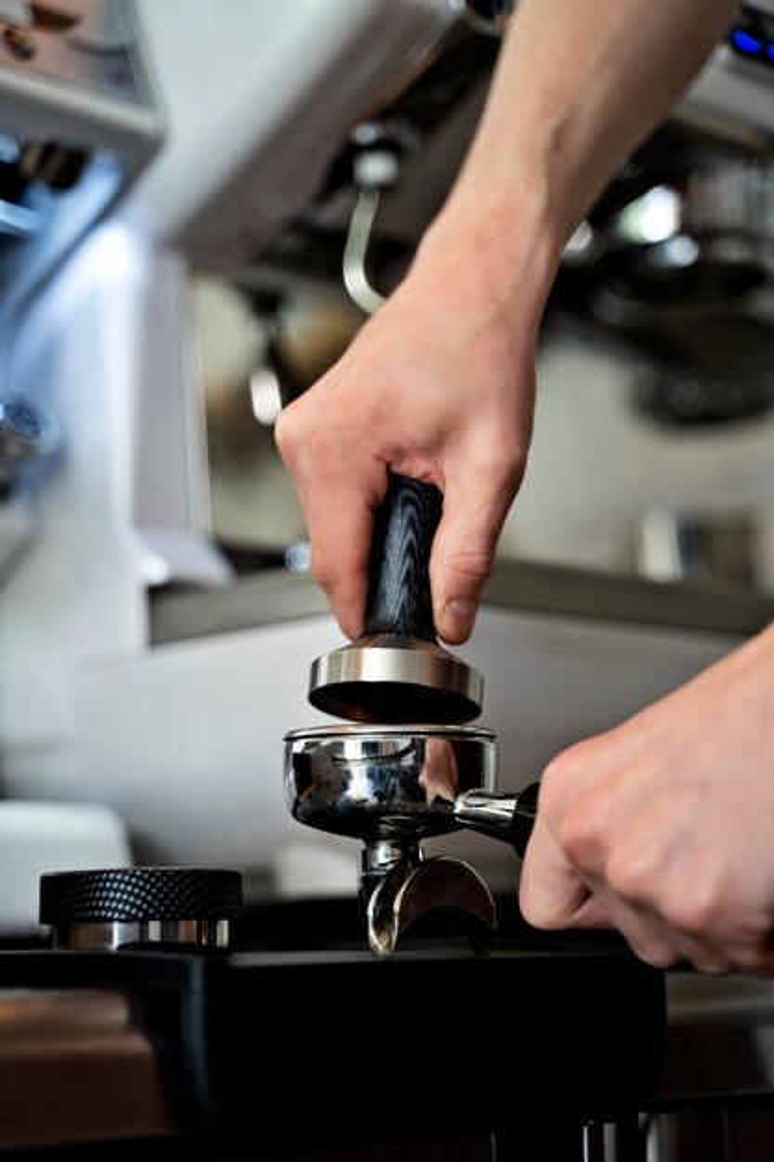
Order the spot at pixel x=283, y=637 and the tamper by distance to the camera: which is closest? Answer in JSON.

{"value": "tamper"}

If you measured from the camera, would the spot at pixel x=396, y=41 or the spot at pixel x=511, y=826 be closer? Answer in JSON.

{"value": "spot at pixel x=511, y=826"}

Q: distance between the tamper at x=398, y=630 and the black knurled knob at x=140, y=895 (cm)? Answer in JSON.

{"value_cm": 13.7}

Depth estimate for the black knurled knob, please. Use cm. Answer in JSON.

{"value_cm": 78.2}

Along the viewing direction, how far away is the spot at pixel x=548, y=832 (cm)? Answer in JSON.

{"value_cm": 73.0}

